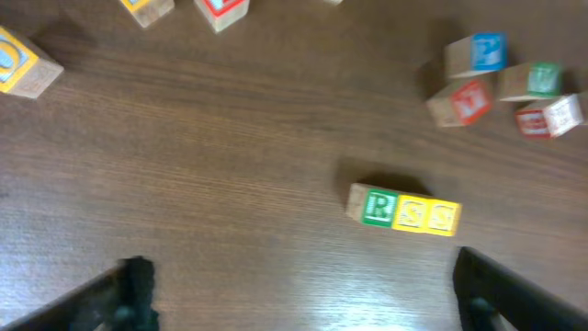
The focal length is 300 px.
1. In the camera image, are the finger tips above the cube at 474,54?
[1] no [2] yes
[1]
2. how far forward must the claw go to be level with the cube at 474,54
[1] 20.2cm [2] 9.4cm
[1]
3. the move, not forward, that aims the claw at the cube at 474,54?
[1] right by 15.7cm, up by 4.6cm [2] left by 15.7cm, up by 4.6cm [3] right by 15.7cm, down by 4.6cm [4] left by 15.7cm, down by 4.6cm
[1]
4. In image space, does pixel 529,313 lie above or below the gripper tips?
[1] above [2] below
[2]
